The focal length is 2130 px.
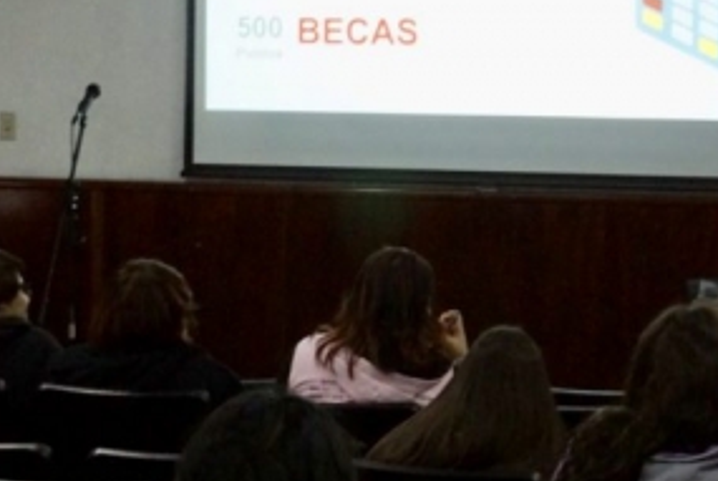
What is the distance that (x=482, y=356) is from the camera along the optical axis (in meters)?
4.34

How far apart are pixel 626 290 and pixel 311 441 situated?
6438mm

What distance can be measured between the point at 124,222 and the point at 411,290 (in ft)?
13.5

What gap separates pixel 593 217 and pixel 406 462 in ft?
15.2

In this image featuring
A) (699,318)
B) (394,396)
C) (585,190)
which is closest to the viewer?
(699,318)

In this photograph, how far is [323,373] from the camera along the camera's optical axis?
5.38 m

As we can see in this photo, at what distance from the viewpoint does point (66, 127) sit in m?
9.44

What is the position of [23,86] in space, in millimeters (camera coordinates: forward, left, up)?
(9500, 1493, 685)

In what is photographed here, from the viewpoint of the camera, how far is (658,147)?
9.01 metres

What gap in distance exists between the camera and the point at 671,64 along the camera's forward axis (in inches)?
353

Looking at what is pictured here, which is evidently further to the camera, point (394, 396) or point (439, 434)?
point (394, 396)

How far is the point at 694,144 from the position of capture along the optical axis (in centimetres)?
898

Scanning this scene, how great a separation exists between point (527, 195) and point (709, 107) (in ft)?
2.79

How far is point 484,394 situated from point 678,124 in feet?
15.8

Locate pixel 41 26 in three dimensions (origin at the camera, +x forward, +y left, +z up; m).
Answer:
(9.48, 1.41, 0.95)

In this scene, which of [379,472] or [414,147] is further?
[414,147]

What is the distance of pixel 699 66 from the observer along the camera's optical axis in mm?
8943

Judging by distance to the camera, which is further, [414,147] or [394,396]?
[414,147]

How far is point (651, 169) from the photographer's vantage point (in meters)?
9.02

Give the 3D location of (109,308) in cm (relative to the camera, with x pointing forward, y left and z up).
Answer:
(542, 63, -17)

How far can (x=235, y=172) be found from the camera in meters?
9.30

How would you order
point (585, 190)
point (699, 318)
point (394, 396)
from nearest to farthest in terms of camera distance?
point (699, 318) < point (394, 396) < point (585, 190)

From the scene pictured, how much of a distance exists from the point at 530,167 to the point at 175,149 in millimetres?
1581
